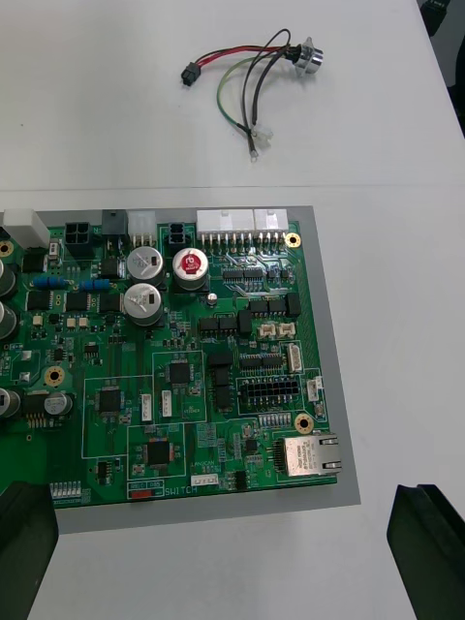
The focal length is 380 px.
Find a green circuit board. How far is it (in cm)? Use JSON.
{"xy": [181, 403], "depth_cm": 18.4}
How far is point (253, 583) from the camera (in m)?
0.281
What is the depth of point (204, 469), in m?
0.175
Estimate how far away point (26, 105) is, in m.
0.415
